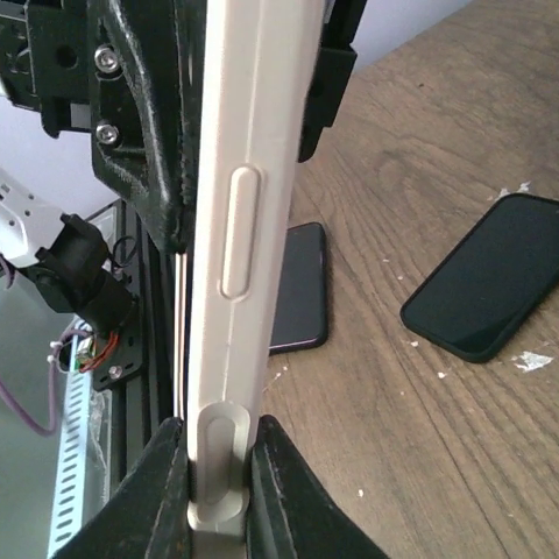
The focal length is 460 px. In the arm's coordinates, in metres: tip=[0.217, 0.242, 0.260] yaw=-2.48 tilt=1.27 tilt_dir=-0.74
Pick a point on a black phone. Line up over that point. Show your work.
Black phone: at (473, 303)
Spot straight below the gripper: (220, 443)
Error right in the picture: about 0.094 m
Error up in the picture: about 0.189 m
Picture right, in the arm's axes = (cos(yaw), sin(yaw)) = (cos(-2.48), sin(-2.48)) = (-0.789, -0.614)
Picture up, in the arm's axes = (-sin(yaw), cos(yaw)) = (0.614, -0.789)
Move = error right * picture right + error up * picture up = 0.094 * (-0.789, -0.614) + 0.189 * (0.614, -0.789) = (0.042, -0.207) m
Target = tip + move = (0.217, 0.242) + (0.042, -0.207) = (0.259, 0.035) m
Distance to move = sqrt(0.042^2 + (-0.207)^2) = 0.211 m
Lined up to begin with (within 0.02 m)? 0.211 >= 0.02, so no
